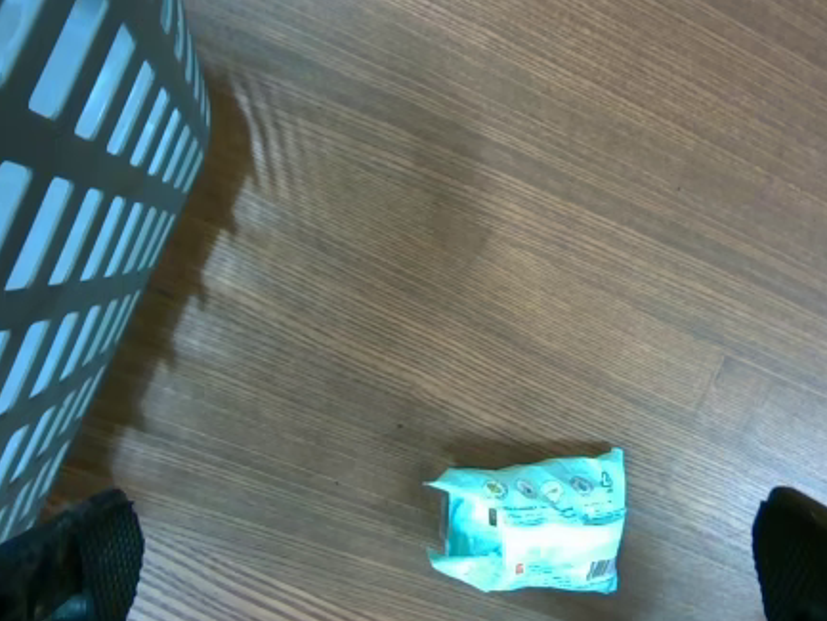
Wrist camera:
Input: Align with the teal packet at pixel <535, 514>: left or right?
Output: Right.
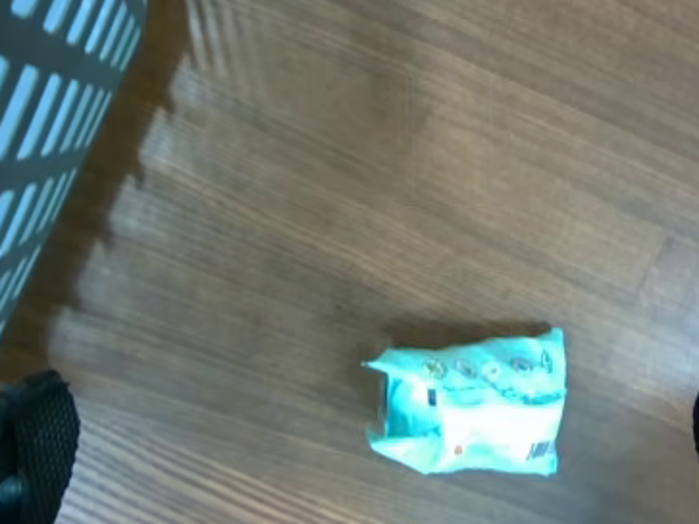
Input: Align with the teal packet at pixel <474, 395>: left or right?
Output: Right.
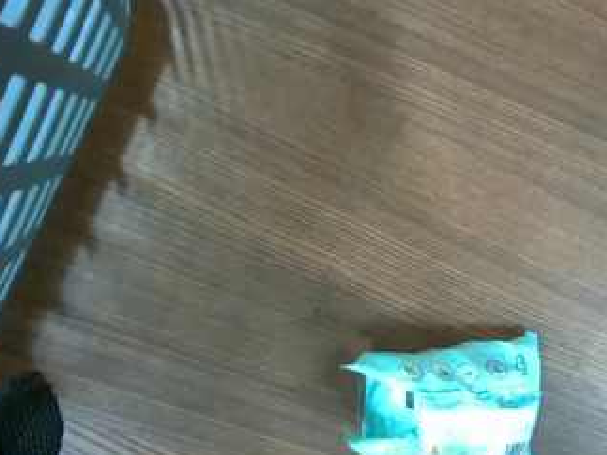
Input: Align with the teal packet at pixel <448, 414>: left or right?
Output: Right.
